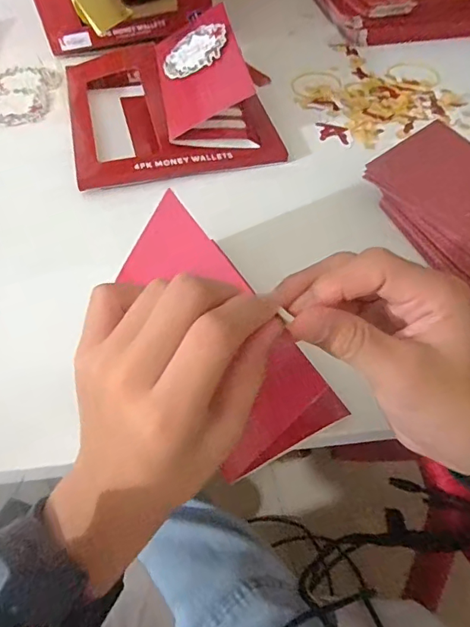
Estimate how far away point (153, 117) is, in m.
0.438
